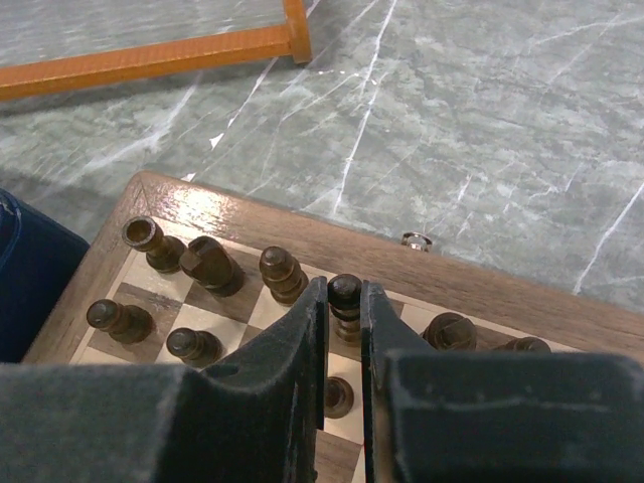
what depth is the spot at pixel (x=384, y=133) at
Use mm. 249 millimetres.
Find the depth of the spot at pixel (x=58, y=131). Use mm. It's roughly 270 millimetres from the lens.
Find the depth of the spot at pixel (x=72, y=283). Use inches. That's 8.1 inches.
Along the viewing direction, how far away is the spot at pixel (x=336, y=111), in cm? 25.7 centimetres, roughly.
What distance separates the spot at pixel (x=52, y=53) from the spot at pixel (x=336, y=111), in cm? Roughly 18.6 centimetres in a straight line.
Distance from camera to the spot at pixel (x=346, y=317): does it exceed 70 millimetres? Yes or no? yes
